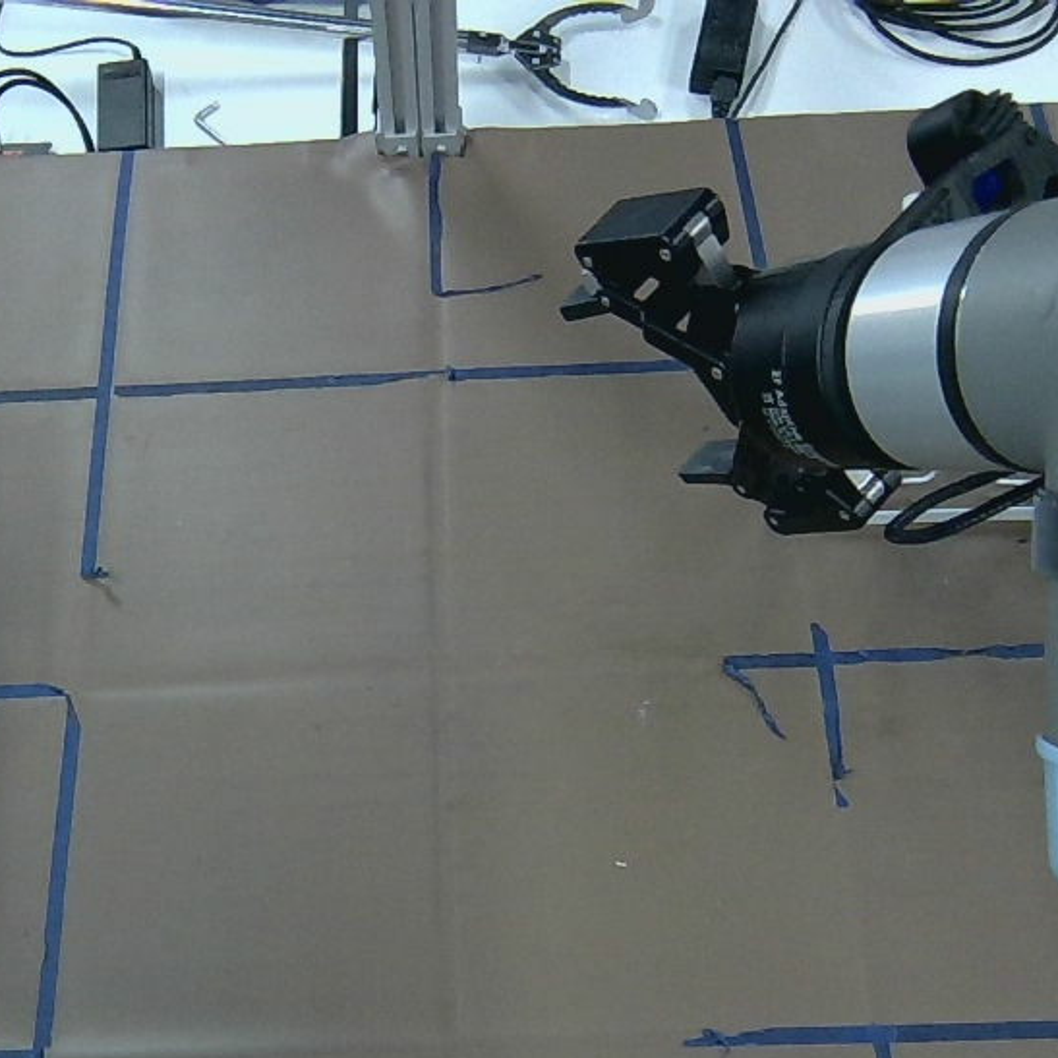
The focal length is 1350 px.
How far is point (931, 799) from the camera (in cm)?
83.1
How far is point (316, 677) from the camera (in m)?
0.892
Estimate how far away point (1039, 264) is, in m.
0.351
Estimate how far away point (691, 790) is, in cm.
84.0
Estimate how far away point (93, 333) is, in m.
1.016
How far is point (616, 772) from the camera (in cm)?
85.1
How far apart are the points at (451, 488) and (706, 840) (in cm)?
30.3
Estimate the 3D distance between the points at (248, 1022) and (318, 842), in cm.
11.7
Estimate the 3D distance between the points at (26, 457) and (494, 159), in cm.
43.2
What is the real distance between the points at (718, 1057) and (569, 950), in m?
0.103
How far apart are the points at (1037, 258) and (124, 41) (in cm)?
111.0
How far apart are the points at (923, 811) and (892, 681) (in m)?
0.088
